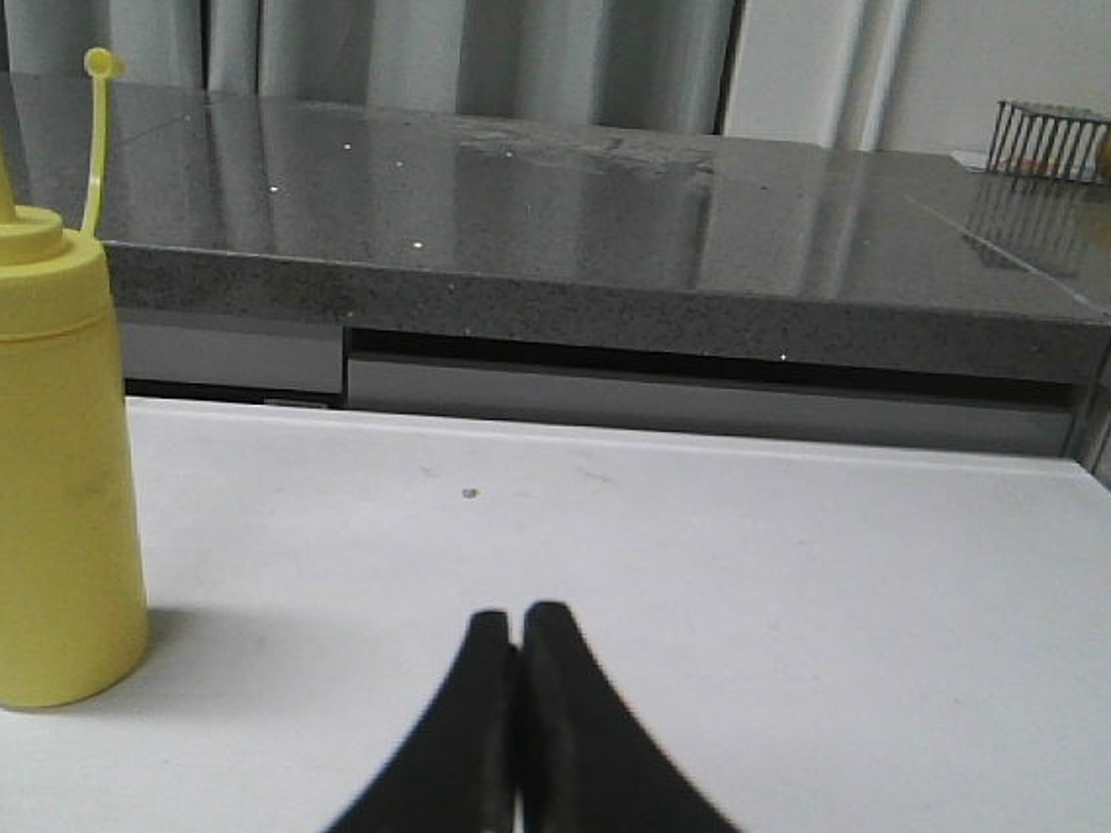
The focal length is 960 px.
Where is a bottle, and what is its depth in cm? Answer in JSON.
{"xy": [4, 292], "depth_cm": 28.3}
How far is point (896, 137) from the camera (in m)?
1.12
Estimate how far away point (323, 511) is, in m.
0.49
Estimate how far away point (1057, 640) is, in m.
0.44
